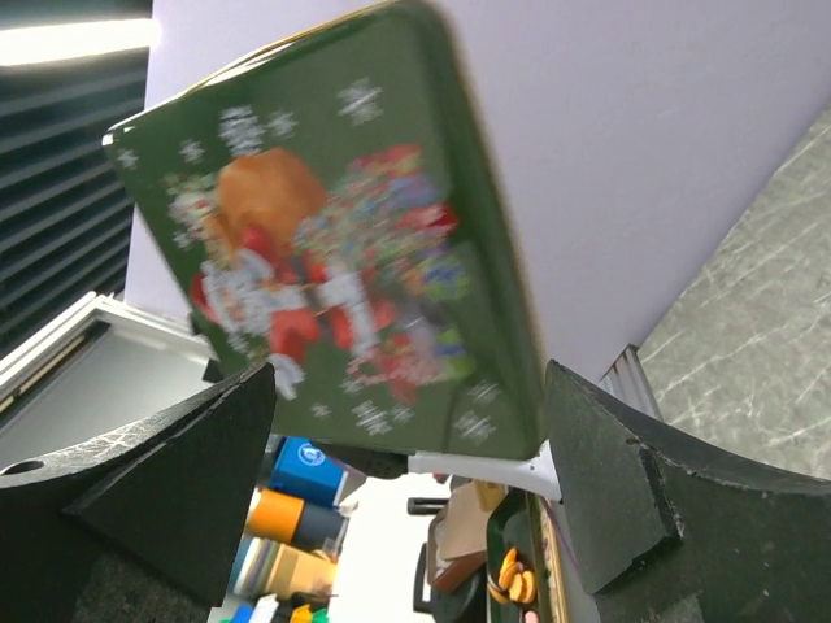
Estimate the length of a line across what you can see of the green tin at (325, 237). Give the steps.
Real size ~ 16.8 cm
Endpoints: (263, 49), (397, 451)
Size in pixels = sqrt((397 - 263)**2 + (451 - 49)**2) = 424 px
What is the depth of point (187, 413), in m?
0.102
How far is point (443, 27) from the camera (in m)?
0.145
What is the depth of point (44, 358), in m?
0.811
